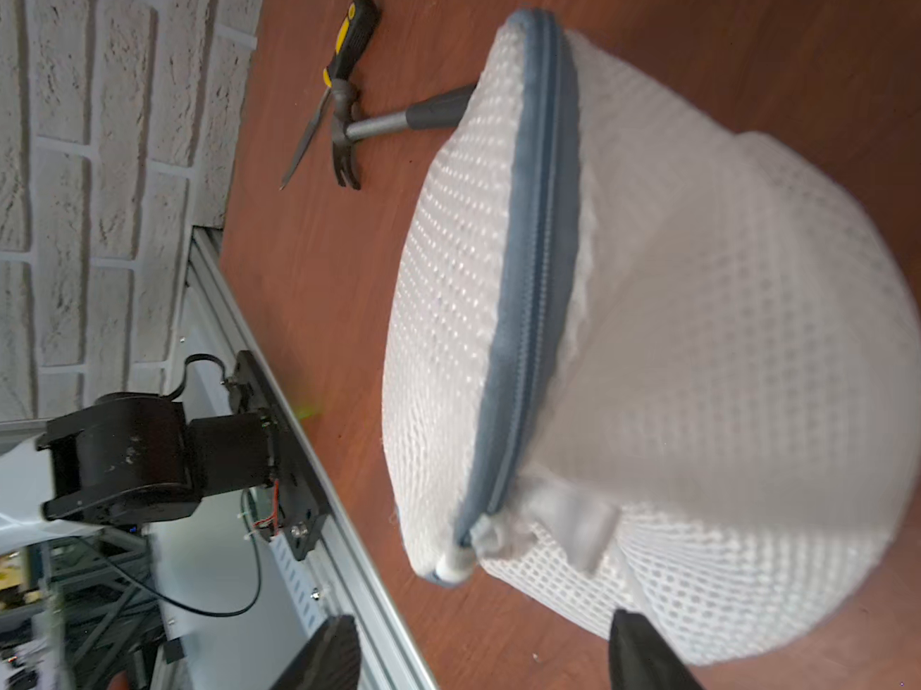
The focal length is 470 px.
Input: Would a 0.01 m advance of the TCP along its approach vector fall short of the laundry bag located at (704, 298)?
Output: yes
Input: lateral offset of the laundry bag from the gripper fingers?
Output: 0.043 m right
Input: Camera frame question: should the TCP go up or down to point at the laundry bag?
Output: up
